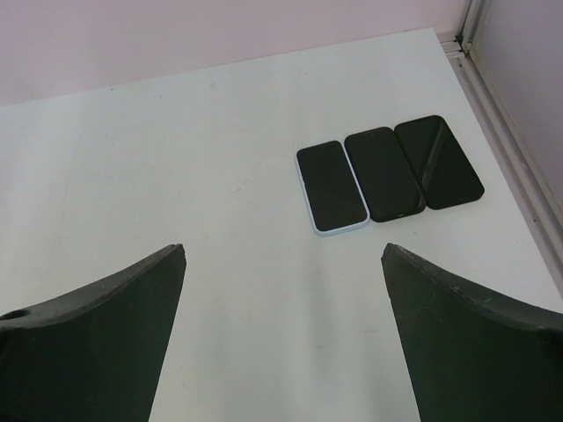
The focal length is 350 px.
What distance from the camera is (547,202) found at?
45.4 centimetres

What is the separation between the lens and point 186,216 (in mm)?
504

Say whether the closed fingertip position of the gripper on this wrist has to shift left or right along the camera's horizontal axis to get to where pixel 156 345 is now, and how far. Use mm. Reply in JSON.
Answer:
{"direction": "left", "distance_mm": 43}

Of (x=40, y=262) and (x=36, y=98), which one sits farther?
(x=36, y=98)

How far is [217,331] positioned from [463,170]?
37.7 cm

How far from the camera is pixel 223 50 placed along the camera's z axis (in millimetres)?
640

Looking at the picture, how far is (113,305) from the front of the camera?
9.0cm

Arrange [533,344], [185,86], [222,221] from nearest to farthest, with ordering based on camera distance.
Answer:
1. [533,344]
2. [222,221]
3. [185,86]

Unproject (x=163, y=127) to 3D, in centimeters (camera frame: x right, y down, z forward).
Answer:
(-21.7, -15.3, 60.8)

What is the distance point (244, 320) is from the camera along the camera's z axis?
0.415m

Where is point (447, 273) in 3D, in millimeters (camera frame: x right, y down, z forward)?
(51, 19, 108)

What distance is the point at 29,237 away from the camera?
21.00 inches

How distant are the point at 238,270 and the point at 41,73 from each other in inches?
22.73

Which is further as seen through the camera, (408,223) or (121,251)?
(121,251)

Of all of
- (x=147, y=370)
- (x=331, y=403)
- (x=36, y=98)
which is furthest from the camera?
(x=36, y=98)

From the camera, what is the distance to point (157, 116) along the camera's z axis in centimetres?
62.4

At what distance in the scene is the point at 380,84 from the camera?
1.876ft

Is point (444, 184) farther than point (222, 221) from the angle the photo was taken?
No

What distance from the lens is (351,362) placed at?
1.222 ft

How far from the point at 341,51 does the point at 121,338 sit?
0.649 m

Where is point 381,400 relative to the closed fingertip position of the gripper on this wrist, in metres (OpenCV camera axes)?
(0.100, 0.175, 0.201)

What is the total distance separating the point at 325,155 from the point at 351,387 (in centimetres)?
30.5

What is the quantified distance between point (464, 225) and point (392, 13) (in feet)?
1.334

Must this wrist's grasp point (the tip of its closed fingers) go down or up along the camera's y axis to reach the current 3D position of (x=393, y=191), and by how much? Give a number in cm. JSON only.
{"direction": "up", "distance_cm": 4.6}

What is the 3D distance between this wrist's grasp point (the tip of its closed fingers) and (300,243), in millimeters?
305

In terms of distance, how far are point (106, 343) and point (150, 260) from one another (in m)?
0.040

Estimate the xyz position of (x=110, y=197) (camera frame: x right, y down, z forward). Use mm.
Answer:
(-280, -26, 547)
